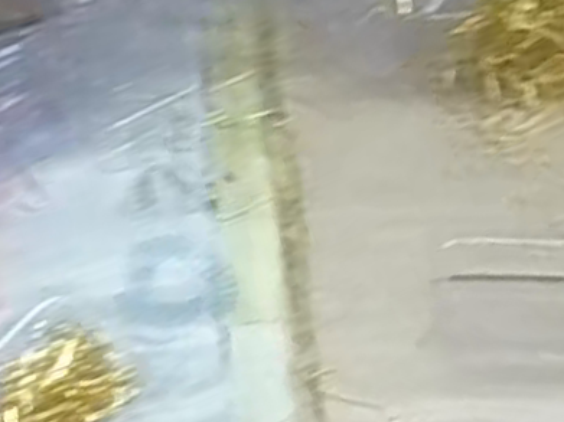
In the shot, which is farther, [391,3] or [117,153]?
[391,3]

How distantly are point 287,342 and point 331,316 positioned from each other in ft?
0.084

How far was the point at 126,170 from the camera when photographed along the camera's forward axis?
54.9 centimetres

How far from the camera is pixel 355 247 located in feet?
1.696

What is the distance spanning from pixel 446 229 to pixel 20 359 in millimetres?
217

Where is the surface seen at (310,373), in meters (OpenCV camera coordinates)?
(0.013, 0.073, 0.466)

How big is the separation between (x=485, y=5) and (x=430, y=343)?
0.670 ft

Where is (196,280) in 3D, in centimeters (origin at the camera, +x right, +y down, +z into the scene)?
(-4.0, 3.3, 49.6)

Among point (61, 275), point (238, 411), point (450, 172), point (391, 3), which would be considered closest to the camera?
point (238, 411)

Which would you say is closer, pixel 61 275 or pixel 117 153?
pixel 61 275

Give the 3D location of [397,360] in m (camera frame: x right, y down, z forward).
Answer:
(0.052, 0.067, 0.468)

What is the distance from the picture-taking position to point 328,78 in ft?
1.972

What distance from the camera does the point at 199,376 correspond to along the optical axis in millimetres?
459

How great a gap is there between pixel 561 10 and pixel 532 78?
0.040 m

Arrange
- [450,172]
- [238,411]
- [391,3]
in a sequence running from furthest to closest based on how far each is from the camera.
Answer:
[391,3]
[450,172]
[238,411]

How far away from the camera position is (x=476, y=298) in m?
0.492

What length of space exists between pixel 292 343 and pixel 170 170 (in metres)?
0.127

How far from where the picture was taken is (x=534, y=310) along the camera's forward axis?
0.492 metres

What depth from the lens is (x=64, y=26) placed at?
596 mm

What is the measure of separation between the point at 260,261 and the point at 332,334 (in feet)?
0.175

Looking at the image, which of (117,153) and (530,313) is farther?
(117,153)

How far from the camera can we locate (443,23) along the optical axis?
58.9cm

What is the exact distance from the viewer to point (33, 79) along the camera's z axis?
1.888 feet
